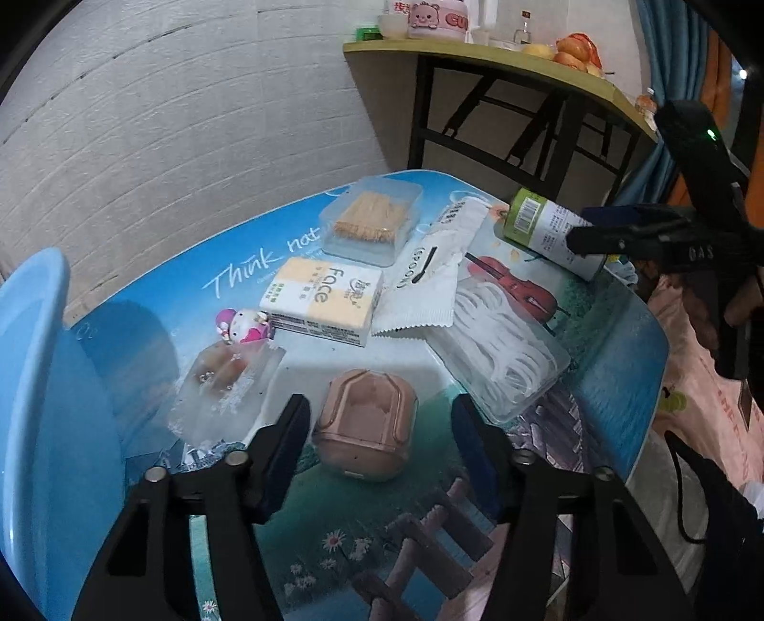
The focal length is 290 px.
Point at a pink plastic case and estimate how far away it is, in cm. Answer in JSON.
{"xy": [365, 423], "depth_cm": 10.5}
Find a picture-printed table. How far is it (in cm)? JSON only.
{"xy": [615, 344], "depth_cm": 17.0}
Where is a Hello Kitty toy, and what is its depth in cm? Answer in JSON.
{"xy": [243, 325], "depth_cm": 15.1}
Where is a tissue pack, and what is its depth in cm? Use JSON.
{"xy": [322, 299], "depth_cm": 15.9}
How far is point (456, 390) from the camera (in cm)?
14.9
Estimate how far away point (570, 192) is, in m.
1.14
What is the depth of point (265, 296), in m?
0.16
